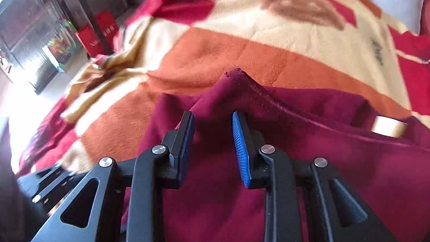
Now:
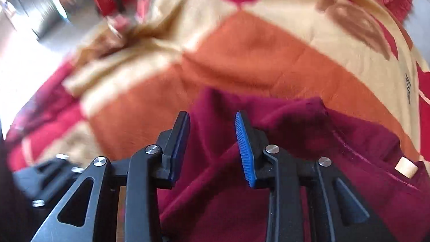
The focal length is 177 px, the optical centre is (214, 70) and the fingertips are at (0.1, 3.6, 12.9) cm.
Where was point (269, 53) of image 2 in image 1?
[215, 56]
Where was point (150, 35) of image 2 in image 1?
[123, 64]
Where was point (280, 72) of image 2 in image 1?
[223, 69]
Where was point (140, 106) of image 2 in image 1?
[119, 120]
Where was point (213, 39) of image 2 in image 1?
[170, 57]
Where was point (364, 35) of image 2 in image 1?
[311, 16]
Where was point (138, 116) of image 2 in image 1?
[117, 129]
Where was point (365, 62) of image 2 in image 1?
[314, 39]
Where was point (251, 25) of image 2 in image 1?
[200, 38]
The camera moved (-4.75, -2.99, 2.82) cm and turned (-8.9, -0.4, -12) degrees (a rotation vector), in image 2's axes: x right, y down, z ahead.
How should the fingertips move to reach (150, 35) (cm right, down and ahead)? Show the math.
Same point in image 1: (123, 64)
Lens distortion: too large to triangulate
Depth by eye ≈ 22.4 cm
Right of the camera ≈ -8.6 cm
Down from the camera ≈ -4.7 cm
From the fingertips = (right, down, depth) − fingertips = (-8.6, -4.7, 22.4) − (0.1, 3.6, 12.9) = (-8.7, -8.3, 9.5) cm
Between the fingers? no
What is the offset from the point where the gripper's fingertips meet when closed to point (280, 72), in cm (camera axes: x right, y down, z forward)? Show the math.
Same point in image 1: (223, 69)
Lens distortion: small
With the camera's turn undone = (223, 69) rotated by (8.9, 0.4, 12) degrees = (227, 44)
Shift in x = 227 − 280 = -53 px
Pixels from centre = 227 − 214 = 13 px
Depth = (focal length × move right − pixels from centre × move ahead) ÷ shift = (177 × (-4.75) − 13 × 2.82) ÷ (-53) = (-840.75 − 36.66) ÷ (-53) = -877.41 ÷ (-53) = 16.6 cm
Right of the camera ≈ 6.6 cm
Down from the camera ≈ 0.2 cm
From the fingertips = (right, down, depth) − fingertips = (6.6, 0.2, 16.6) − (0.1, 3.6, 12.9) = (6.5, -3.4, 3.7) cm
Between the fingers? no
